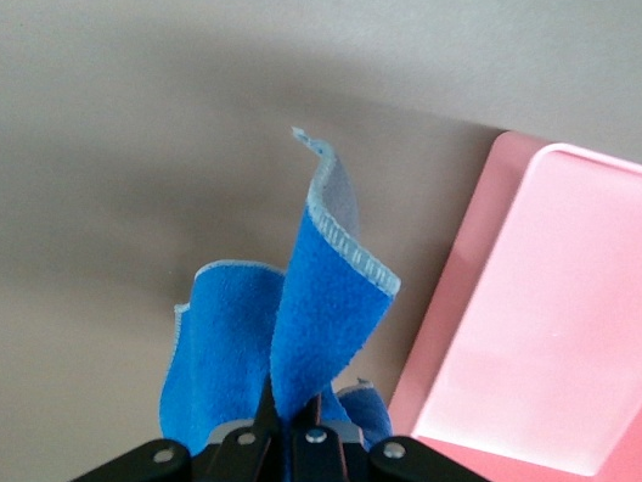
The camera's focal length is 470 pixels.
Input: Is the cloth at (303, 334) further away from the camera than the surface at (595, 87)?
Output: no
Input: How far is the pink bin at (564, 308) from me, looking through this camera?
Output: 40.0 centimetres
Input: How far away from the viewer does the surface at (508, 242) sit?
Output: 38.1 centimetres
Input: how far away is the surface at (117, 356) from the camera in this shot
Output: 45.8 centimetres
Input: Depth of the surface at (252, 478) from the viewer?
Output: 10.0 centimetres
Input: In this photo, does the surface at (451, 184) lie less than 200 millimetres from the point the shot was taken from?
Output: no
